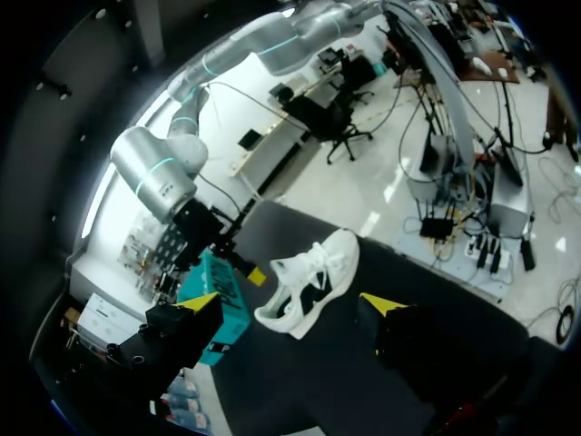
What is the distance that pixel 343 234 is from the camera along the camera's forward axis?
1.402 ft

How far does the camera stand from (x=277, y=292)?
0.425 m

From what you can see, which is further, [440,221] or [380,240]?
[380,240]

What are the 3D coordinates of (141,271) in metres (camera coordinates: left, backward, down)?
(2.813, -2.710, 0.905)

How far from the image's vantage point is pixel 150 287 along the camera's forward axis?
2.818 m

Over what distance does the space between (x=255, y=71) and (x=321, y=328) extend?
385.4cm

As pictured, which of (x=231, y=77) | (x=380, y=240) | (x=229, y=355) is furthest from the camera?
(x=231, y=77)

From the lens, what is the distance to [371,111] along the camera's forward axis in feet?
7.666

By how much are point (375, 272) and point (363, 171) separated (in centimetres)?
167.7

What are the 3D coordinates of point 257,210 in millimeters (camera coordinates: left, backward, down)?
(187, -1054, -70)

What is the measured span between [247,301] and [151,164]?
1.792 ft

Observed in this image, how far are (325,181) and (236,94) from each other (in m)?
2.235

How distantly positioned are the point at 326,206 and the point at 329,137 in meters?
0.804

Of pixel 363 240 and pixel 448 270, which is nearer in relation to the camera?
pixel 363 240

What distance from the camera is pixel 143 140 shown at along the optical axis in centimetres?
23.6

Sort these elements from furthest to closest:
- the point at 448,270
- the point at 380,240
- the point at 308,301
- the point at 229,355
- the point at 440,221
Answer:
the point at 380,240, the point at 440,221, the point at 448,270, the point at 229,355, the point at 308,301

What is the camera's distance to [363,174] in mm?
1787

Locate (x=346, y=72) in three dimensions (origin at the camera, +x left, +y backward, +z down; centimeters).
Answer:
(-90.7, -233.8, -247.3)

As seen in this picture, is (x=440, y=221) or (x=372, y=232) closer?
(x=440, y=221)

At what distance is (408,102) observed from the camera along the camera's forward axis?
1836 millimetres

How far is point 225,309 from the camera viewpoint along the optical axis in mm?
522

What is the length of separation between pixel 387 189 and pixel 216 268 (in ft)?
4.643

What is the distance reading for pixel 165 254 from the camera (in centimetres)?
261.1
